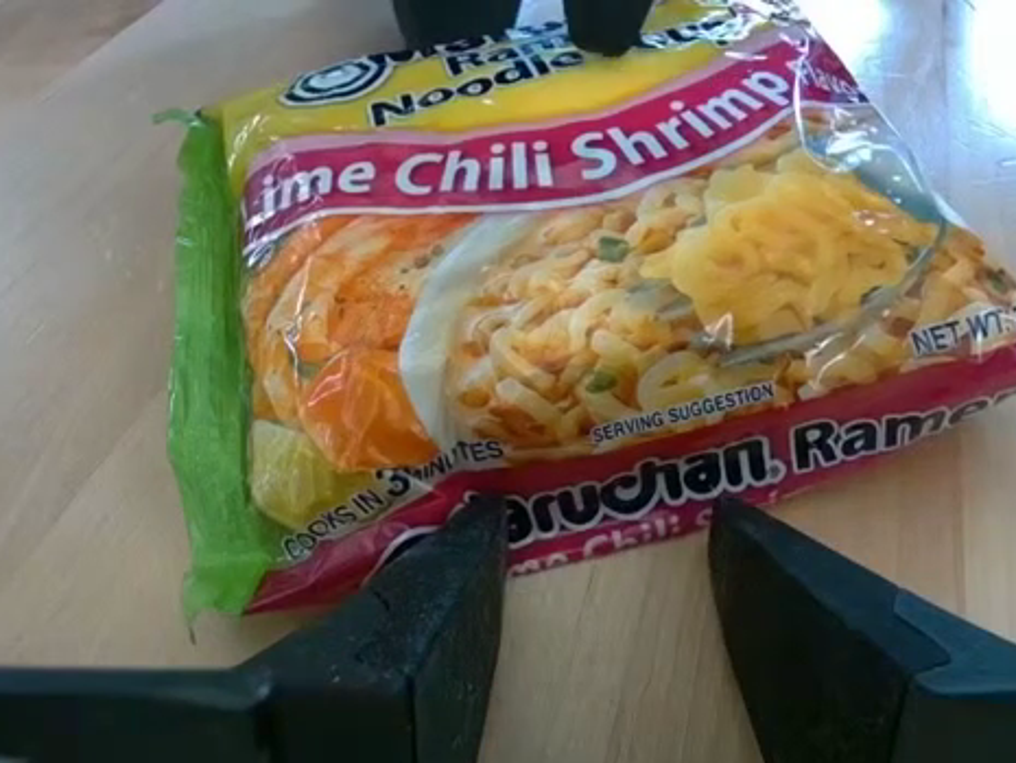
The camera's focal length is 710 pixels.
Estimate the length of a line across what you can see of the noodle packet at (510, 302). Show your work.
Real size ≈ 12.4 cm
Endpoints: (173, 364), (957, 220)
Size in the image = √((957 - 173)² + (364 - 220)²) = 797 px
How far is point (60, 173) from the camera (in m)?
0.15
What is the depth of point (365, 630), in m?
0.07
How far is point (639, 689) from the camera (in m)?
0.09
